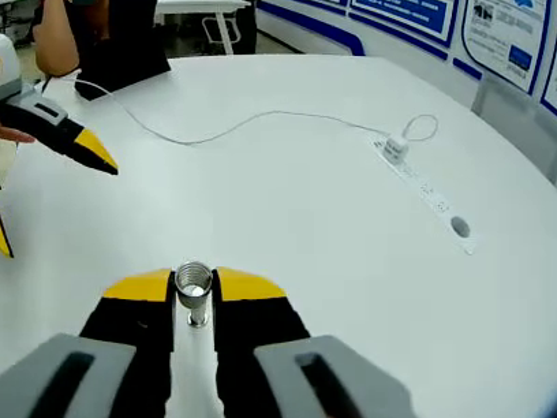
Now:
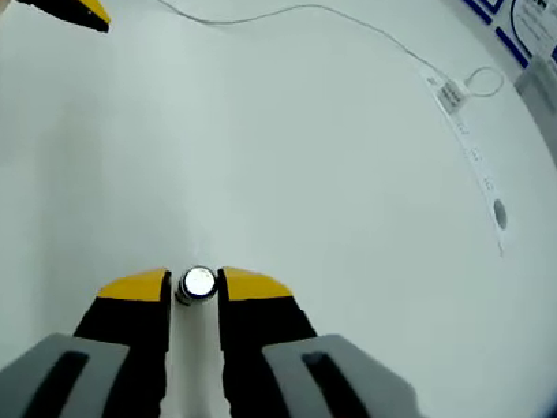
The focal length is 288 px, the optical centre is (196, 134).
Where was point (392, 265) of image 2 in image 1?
[355, 291]
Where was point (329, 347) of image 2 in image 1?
on the gripper
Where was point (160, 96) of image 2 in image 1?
[161, 205]
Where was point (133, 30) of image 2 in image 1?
[131, 160]
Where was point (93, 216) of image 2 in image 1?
hidden
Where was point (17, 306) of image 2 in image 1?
hidden
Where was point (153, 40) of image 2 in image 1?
[149, 163]
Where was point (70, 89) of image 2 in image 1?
[93, 205]
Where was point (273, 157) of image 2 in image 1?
[248, 235]
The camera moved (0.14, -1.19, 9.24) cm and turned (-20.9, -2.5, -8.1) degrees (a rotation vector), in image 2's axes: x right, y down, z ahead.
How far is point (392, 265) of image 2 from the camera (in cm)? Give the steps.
Same point in image 1: (355, 291)
Lens distortion: too large to triangulate
Depth by eye ≈ 16.1 cm
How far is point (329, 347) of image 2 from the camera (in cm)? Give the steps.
Same point in image 1: it moves with the camera, so can't triangulate
Depth by eye ≈ 4.7 cm
